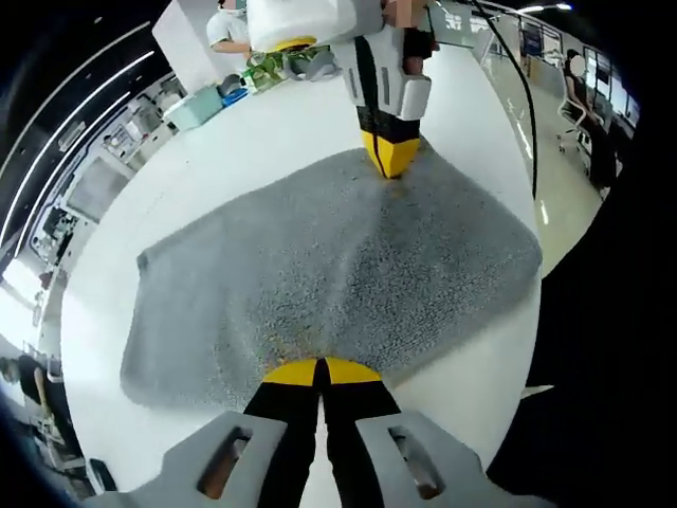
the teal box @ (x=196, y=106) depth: 21.8 inches
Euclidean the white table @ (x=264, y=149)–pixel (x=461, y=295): 12.2 inches
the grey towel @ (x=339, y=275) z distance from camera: 5.6 inches
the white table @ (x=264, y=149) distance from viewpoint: 11.7 inches
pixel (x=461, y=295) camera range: 4.6 inches
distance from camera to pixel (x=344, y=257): 5.9 inches
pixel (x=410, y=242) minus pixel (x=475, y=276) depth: 1.0 inches
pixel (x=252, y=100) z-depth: 22.1 inches
